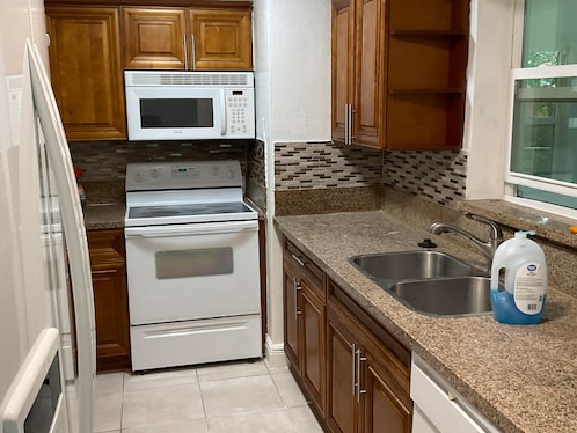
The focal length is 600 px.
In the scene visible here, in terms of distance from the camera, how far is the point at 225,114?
3545 mm

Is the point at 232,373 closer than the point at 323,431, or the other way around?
the point at 323,431

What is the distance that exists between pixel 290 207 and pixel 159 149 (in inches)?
42.6

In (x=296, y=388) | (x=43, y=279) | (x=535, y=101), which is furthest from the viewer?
(x=296, y=388)

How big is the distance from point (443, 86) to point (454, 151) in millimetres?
299

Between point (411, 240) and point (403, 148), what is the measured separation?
1.44 feet

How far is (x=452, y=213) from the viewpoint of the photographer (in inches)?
110

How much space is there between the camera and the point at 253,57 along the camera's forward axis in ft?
11.8

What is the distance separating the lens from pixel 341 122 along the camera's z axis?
126 inches

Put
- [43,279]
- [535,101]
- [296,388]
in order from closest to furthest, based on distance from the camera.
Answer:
[43,279], [535,101], [296,388]

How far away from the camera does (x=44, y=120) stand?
976 mm

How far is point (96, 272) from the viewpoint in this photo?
3306 mm

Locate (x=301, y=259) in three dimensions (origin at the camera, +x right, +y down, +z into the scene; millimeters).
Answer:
(65, 213, 2969)

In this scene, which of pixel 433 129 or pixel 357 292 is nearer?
pixel 357 292

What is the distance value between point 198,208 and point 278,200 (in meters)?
0.53

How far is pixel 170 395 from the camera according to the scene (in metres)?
3.22

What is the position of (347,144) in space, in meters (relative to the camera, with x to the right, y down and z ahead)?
(0.31, -0.39, 3.23)

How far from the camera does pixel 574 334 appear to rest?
1.70 meters

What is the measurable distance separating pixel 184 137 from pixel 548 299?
2236mm

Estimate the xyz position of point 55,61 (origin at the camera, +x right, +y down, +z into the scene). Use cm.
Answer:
(-130, -86, 334)

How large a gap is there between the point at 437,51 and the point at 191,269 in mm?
1736

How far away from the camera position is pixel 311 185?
11.1ft

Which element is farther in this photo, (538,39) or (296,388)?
(296,388)
